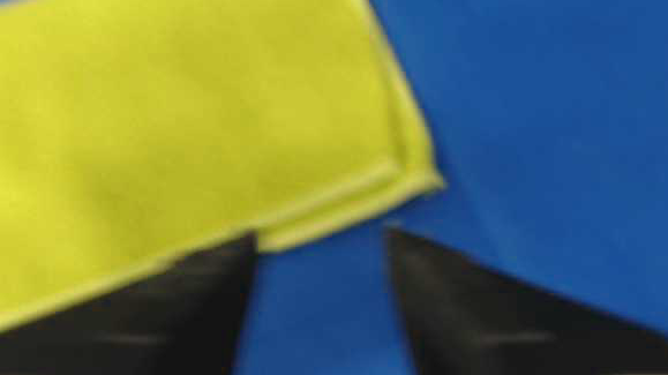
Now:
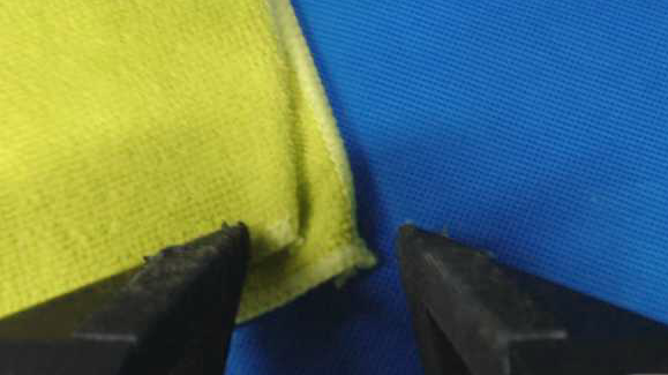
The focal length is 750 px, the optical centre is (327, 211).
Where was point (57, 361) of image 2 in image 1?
on the gripper
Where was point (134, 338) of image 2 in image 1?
on the gripper
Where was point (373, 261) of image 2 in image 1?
[450, 180]
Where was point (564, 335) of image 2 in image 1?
on the gripper
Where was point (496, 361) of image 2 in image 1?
on the gripper
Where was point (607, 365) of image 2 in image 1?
on the gripper
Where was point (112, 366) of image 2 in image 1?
on the gripper
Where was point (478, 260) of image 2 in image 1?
on the gripper
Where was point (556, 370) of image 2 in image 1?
on the gripper
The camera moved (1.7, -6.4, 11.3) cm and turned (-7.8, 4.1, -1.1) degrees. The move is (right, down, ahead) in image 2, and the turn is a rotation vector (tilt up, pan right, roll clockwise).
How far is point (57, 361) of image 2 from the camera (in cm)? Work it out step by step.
In image 1: it moves with the camera, so can't triangulate
Estimated depth ≈ 8.1 cm
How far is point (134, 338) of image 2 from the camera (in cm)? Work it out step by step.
In image 1: it moves with the camera, so can't triangulate
Estimated depth ≈ 8.7 cm
